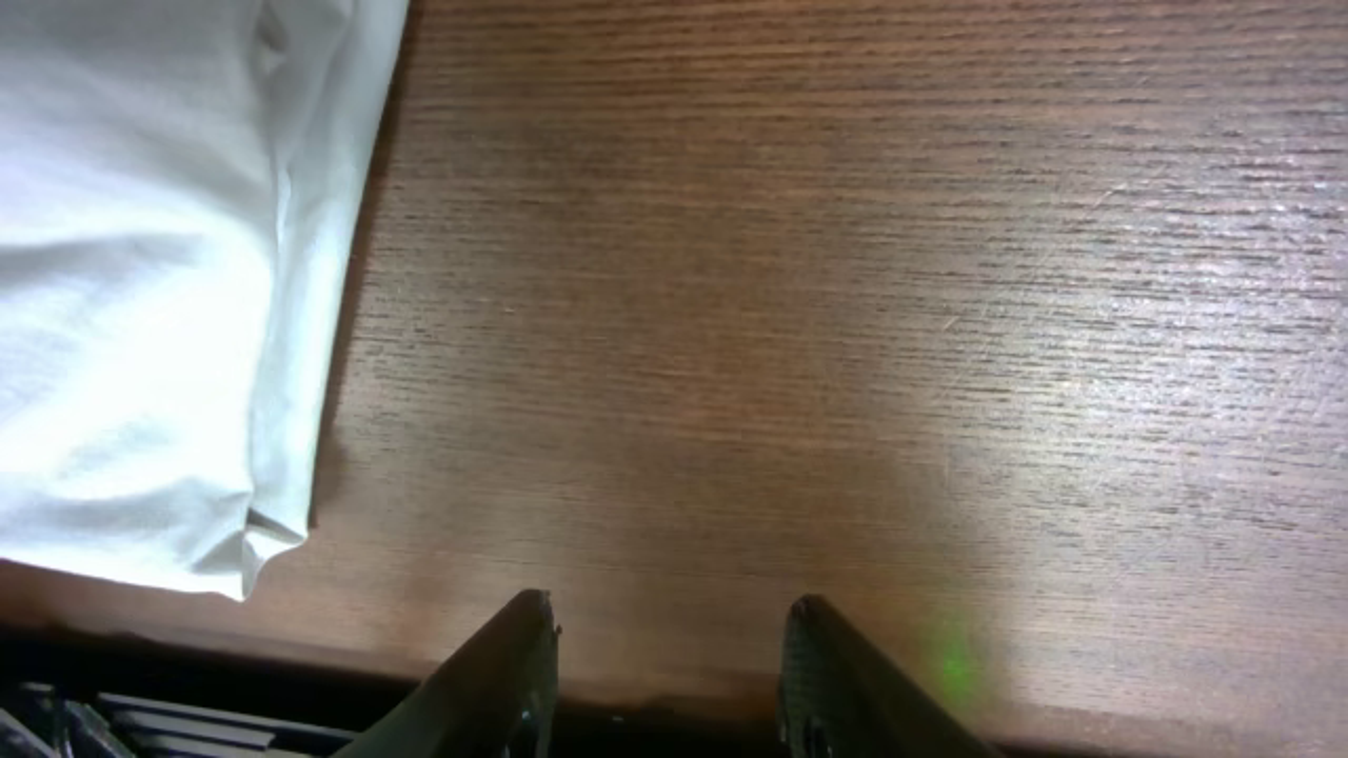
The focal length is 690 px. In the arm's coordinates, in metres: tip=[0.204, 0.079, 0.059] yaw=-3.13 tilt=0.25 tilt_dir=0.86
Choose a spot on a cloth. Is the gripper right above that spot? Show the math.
Cloth: pixel (190, 106)
Where the gripper would land: (724, 349)
Error right in the picture ≈ -0.111 m
Error up in the picture ≈ 0.047 m
Picture right, in the arm's axes = (cos(yaw), sin(yaw)) = (cos(-3.13), sin(-3.13)) = (-1.000, -0.012)
Picture up, in the arm's axes = (-sin(yaw), cos(yaw)) = (0.012, -1.000)
Move = error right × picture right + error up × picture up = -0.111 × (-1.000, -0.012) + 0.047 × (0.012, -1.000) = (0.112, -0.046) m
New position = tip + move = (0.204, 0.079) + (0.112, -0.046) = (0.316, 0.033) m
Length of the move = √(0.112² + (-0.046)²) = 0.121 m
Lined up (within 0.02 m)? 0.121 ≥ 0.02, so no
